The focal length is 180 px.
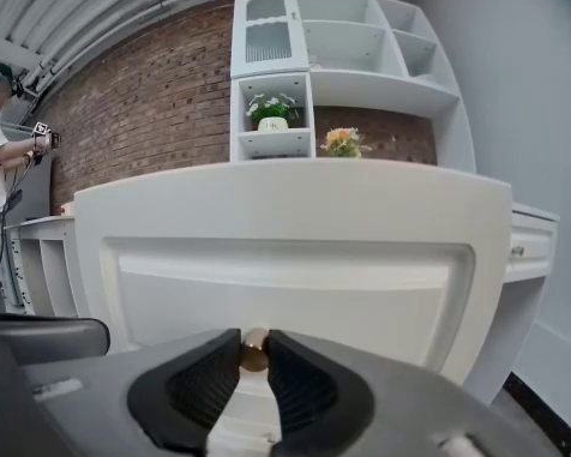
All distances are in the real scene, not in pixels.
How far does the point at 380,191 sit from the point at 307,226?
0.048 metres

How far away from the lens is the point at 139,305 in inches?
4.04

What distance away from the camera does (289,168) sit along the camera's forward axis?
0.103m

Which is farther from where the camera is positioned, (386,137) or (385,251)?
(386,137)

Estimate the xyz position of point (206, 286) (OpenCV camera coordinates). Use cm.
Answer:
(-4.9, 3.7, 10.5)

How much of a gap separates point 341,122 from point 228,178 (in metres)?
0.982

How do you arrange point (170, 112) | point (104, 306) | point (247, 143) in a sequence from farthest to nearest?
1. point (170, 112)
2. point (247, 143)
3. point (104, 306)

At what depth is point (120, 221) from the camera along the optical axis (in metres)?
0.099

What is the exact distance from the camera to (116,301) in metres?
0.102

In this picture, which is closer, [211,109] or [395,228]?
[395,228]

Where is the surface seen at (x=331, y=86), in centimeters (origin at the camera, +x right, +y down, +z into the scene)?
(21.1, -59.1, 66.4)

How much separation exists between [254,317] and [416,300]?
0.108m

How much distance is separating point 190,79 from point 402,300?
1.407m

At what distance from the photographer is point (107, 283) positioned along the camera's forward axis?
0.100 meters

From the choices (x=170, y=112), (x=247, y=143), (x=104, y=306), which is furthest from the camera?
(x=170, y=112)

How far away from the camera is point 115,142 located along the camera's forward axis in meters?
0.890

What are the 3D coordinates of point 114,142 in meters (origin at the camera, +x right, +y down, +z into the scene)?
(-1.186, -0.652, 0.889)

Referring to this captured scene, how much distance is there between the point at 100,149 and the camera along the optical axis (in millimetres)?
891

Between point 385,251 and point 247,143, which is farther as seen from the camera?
point 247,143

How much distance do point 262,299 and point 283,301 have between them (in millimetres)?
13

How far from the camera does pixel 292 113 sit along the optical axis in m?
0.655

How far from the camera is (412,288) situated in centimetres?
10.7

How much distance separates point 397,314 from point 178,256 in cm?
15.1
